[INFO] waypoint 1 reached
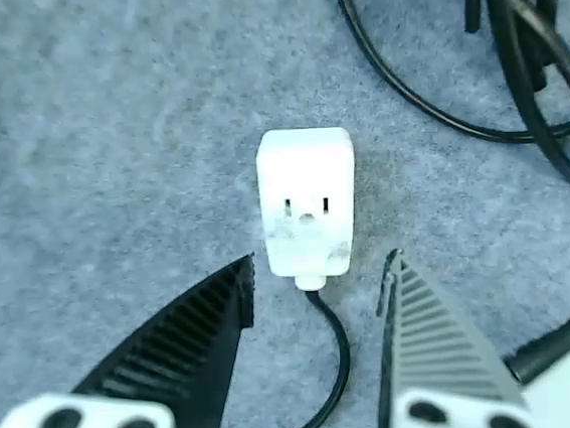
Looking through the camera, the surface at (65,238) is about 6.9 inches away.
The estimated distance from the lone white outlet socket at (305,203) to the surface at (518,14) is 3.0 inches.
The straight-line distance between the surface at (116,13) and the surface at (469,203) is 5.2 inches.
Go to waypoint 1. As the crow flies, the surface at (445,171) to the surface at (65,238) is 5.7 inches.
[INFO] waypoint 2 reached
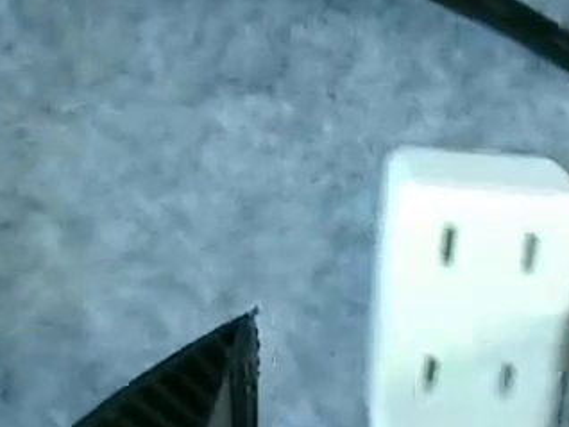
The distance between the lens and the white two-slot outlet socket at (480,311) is 4.6 inches.
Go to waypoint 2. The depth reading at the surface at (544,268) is 4.5 inches.
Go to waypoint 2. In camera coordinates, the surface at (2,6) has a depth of 4.7 inches.
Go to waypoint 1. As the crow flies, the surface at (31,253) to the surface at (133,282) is 1.6 inches.
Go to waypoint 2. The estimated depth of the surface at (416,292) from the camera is 4.6 inches.
